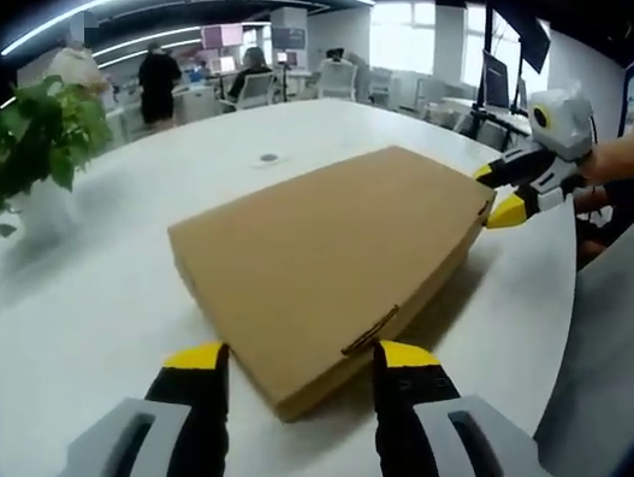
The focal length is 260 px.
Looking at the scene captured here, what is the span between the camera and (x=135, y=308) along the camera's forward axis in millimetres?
214

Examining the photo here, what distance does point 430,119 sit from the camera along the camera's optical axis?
2.346 metres

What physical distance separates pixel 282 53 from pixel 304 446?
4137 mm

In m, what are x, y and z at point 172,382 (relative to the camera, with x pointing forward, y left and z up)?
(0.071, 0.052, -0.053)

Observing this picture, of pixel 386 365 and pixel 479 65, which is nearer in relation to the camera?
pixel 386 365

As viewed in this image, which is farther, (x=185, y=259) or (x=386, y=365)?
(x=185, y=259)

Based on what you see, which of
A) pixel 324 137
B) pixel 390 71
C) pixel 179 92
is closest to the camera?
pixel 324 137

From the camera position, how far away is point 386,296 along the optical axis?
12.6cm

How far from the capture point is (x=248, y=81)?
2.138m

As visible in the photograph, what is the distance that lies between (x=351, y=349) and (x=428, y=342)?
138 millimetres

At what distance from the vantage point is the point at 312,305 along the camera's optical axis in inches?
4.74

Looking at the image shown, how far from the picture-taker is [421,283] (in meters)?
0.134

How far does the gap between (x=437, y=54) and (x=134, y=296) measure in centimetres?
552.2

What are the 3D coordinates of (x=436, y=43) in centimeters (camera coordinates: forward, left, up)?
(343.7, -237.6, 370.8)

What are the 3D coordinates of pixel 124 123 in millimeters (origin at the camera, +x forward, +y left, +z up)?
(2042, 2159, 1297)

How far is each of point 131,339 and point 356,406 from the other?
214 millimetres

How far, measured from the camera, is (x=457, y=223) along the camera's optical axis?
0.179 metres

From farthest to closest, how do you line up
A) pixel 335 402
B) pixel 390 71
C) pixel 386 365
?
pixel 390 71, pixel 335 402, pixel 386 365

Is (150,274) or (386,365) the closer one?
(386,365)

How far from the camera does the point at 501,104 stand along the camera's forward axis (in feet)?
2.496

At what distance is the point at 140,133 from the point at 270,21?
4931 mm

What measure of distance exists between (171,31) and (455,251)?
21.161 feet

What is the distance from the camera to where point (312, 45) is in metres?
5.372
